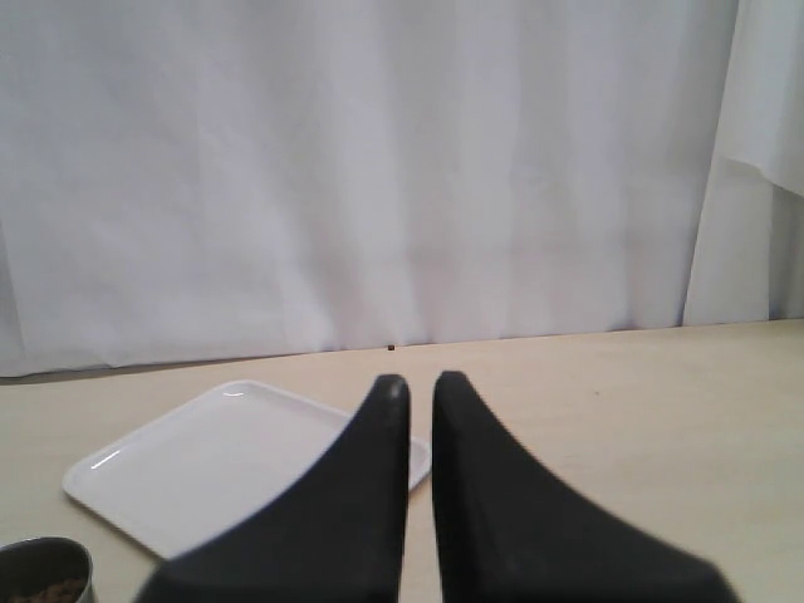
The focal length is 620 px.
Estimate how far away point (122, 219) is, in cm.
63.3
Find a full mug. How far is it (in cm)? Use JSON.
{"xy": [44, 577], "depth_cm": 35.6}
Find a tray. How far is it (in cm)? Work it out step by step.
Pixel: (215, 459)
Edges: (108, 520), (319, 403)
Size in the image = √((319 − 108)² + (520 − 403)²) = 241 px
True size ≈ 19.3 cm
Distance = focal length × true size ÷ size in the image = 620 × 19.3 ÷ 241 = 49.7 cm
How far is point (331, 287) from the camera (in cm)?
67.7
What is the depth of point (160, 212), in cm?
63.3
